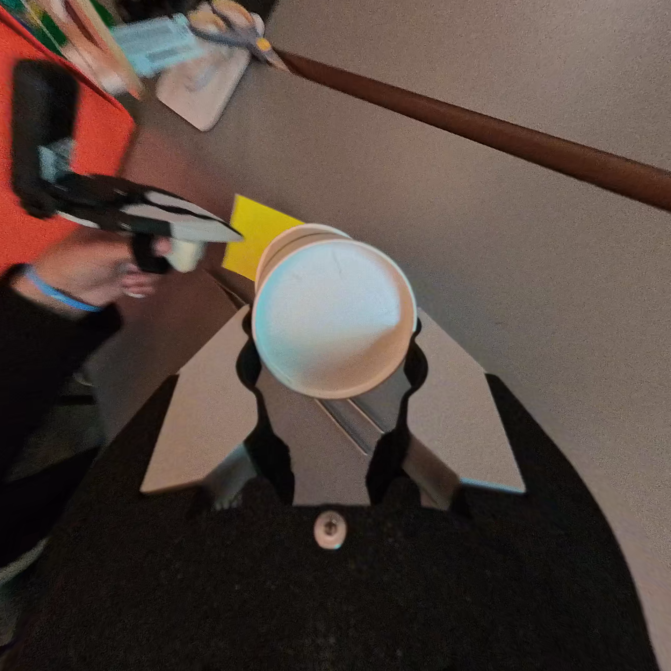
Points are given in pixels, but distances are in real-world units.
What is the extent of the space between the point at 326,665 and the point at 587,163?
0.277 metres

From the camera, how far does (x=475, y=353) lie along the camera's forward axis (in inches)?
7.98

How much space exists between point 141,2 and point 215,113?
0.410m

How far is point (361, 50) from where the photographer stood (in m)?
0.297

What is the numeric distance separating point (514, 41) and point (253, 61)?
1.111 feet

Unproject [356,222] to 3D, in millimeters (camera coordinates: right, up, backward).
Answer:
(21, 108, -270)

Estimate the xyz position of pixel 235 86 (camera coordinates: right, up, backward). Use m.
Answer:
(-0.144, 0.356, -0.403)

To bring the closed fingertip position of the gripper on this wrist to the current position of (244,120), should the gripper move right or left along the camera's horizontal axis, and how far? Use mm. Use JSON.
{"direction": "left", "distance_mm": 122}

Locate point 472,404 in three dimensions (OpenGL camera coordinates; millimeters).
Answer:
(38, -19, -79)

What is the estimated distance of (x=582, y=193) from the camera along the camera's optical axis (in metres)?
0.185

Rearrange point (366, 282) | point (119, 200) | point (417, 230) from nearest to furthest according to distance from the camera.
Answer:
point (366, 282) < point (417, 230) < point (119, 200)

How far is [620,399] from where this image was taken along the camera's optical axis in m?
0.161

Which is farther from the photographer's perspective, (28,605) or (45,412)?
(45,412)

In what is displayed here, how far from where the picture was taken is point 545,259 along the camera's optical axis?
190 millimetres

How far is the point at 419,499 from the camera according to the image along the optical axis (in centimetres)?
5.8

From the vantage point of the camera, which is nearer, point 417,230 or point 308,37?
point 417,230

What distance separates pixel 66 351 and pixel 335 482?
13.33 inches

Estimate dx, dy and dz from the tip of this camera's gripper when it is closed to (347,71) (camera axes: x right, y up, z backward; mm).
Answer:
(13, 268, -150)

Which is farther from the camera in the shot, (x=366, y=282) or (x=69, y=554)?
(x=366, y=282)

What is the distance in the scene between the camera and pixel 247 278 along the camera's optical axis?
0.335m

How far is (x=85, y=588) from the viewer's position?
4.6cm

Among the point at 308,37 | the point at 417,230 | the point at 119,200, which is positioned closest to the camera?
the point at 417,230

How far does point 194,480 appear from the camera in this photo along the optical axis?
2.41 inches

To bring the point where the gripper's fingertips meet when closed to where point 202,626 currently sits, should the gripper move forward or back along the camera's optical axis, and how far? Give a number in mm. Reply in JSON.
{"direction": "back", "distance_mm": 113}

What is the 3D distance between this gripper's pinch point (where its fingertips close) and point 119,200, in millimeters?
255

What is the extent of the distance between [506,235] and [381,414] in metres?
0.164

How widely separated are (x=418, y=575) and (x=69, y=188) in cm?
36.3
